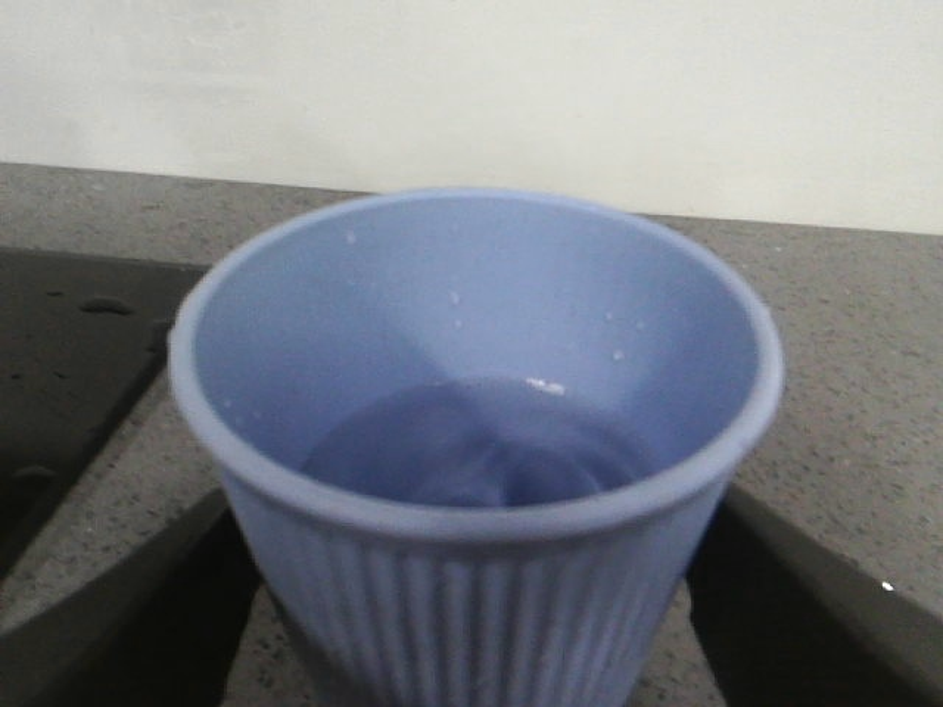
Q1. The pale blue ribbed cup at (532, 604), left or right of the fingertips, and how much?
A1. 0.4 centimeters right

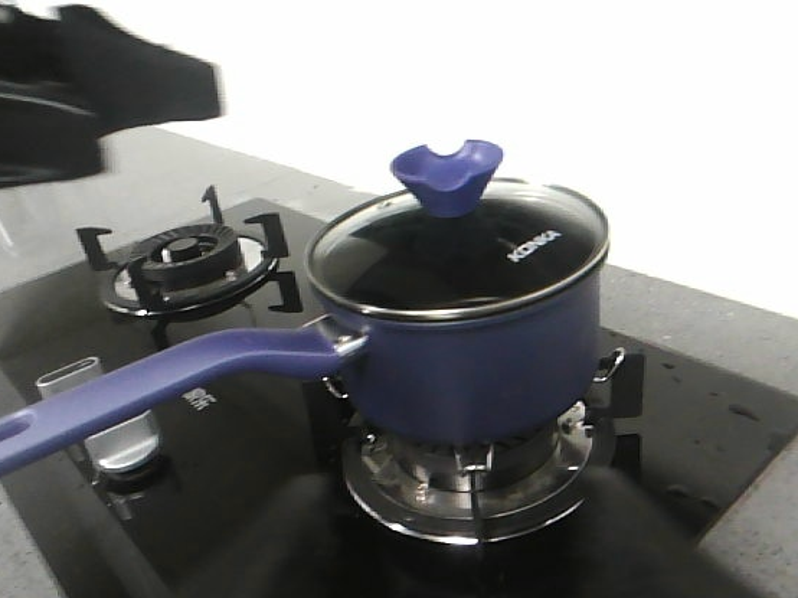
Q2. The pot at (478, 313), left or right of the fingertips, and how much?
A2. 1.2 centimeters right

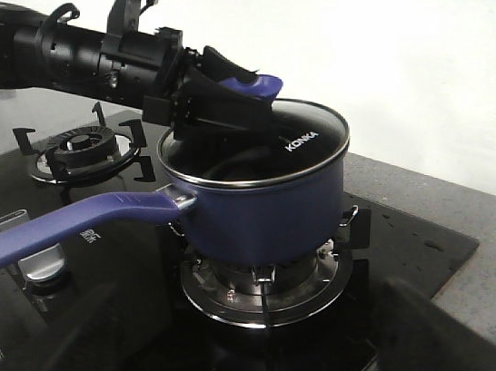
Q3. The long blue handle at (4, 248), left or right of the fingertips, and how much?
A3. 14.7 centimeters left

